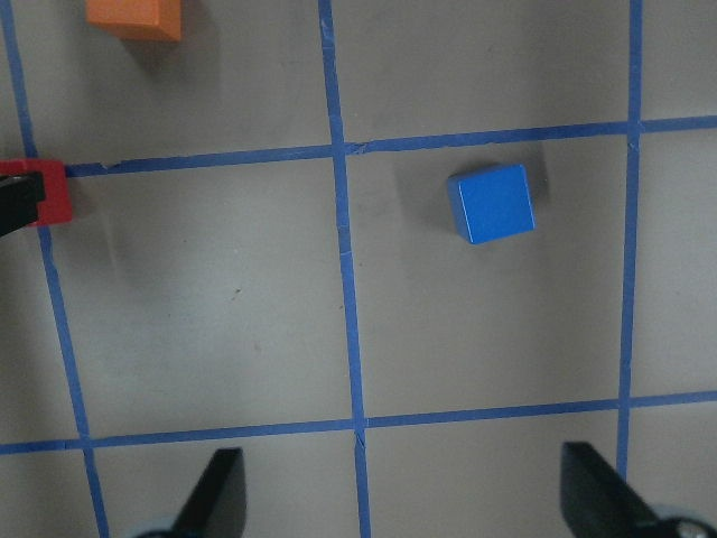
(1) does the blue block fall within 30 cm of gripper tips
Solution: Yes.
